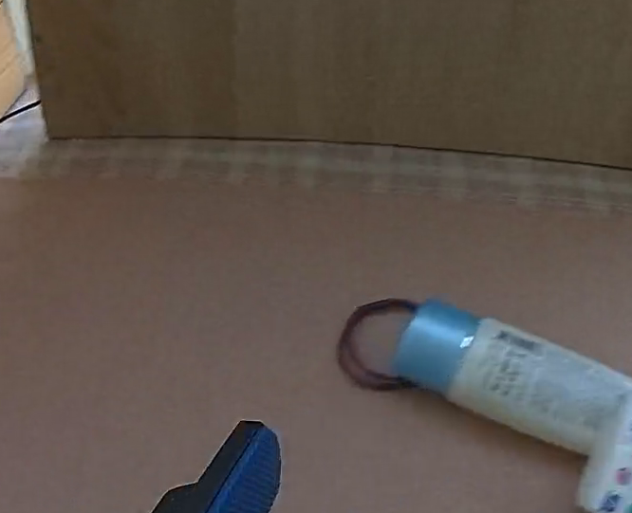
What distance separates the spot at (x=220, y=60) from the camera? Answer in centimetres. 37.4 centimeters
Less than 40 centimeters from the camera: is that where the spot at (x=200, y=415) is? Return a boolean. true
Tell me how far into the scene the spot at (x=479, y=115) sits, measured from the camera. Answer in centimetres. 36.4 centimeters
So how far away from us is the spot at (x=12, y=155) in this picture? Answer in centimetres. 42.4 centimeters
For the spot at (x=264, y=468) and the spot at (x=335, y=50), which is farther from the camera? the spot at (x=335, y=50)
How far into the scene is the spot at (x=588, y=64), counting from the camera? Answer in centimetres. 32.7 centimeters
